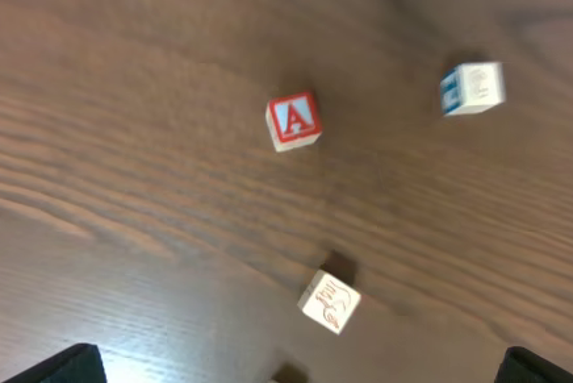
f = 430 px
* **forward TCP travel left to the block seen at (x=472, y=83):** 24.4 centimetres
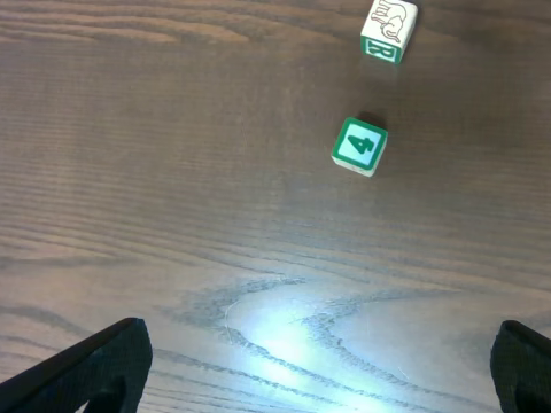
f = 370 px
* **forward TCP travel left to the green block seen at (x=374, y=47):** 21.5 centimetres
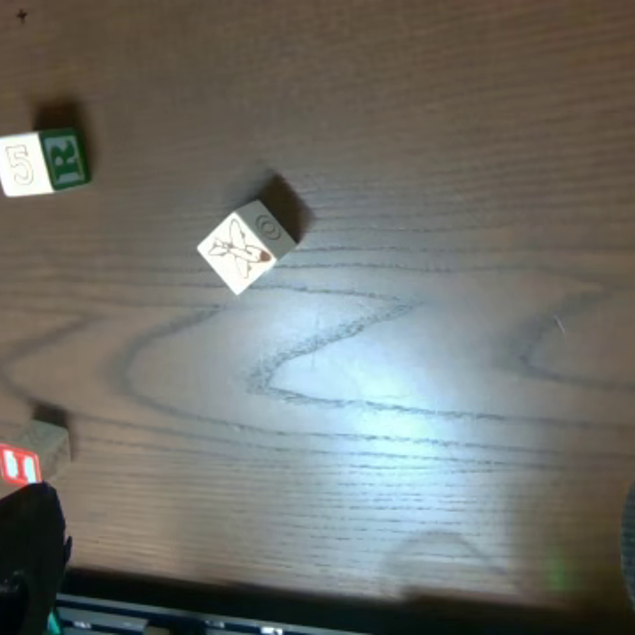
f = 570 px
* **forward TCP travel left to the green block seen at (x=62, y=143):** 22.7 centimetres
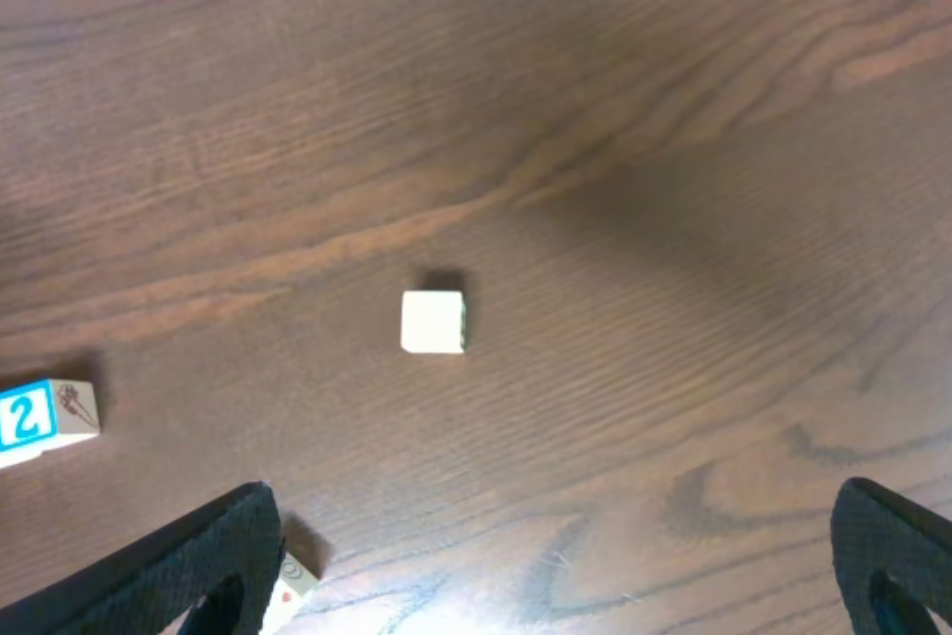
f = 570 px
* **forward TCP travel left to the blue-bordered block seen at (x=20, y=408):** 16.1 centimetres
